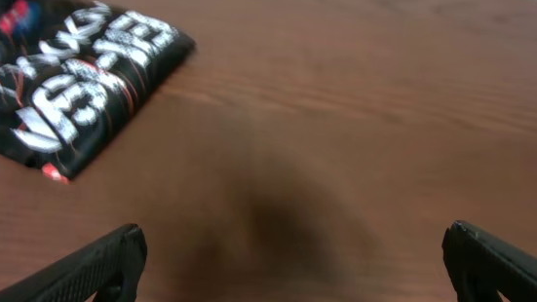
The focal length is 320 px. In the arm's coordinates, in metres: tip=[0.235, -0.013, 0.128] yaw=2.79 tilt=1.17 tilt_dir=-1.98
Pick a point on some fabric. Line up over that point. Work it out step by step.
Fabric: at (80, 56)
Going straight down, the gripper lands: below the image
Gap right in the image ≈ -0.176 m
Gap up in the image ≈ 0.189 m
Image right, in the arm's axes = (cos(yaw), sin(yaw)) = (cos(2.79), sin(2.79)) = (-0.939, 0.344)
Image up, in the arm's axes = (-sin(yaw), cos(yaw)) = (-0.344, -0.939)
Move = gap right * image right + gap up * image up = -0.176 * (-0.939, 0.344) + 0.189 * (-0.344, -0.939) = (0.100, -0.238) m
Goal = tip + move = (0.235, -0.013) + (0.100, -0.238) = (0.335, -0.251) m
Length of the move = sqrt(0.100^2 + (-0.238)^2) = 0.258 m
Lined up already (within 0.02 m)? 0.258 >= 0.02, so no
